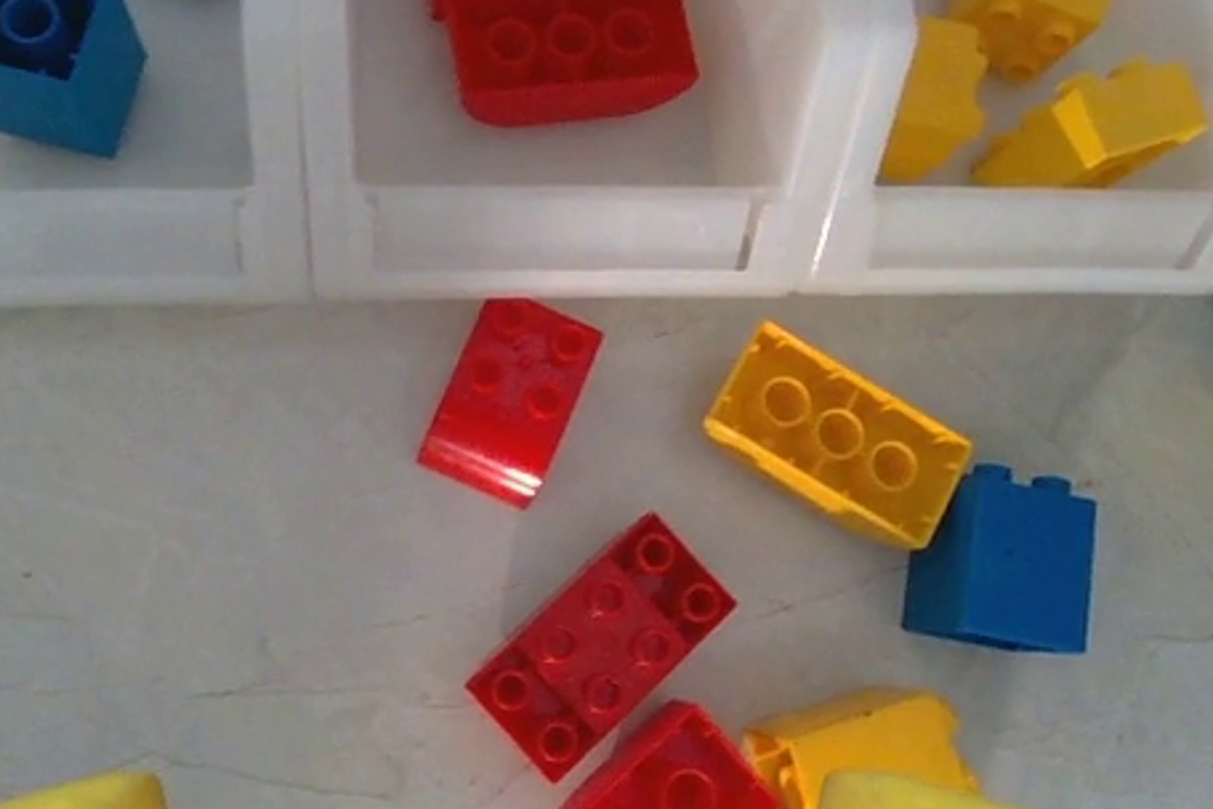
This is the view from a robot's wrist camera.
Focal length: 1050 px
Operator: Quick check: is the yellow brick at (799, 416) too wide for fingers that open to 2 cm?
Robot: yes
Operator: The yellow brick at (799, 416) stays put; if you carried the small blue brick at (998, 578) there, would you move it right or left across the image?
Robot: left
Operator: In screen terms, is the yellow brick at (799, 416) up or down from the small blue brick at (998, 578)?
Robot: up
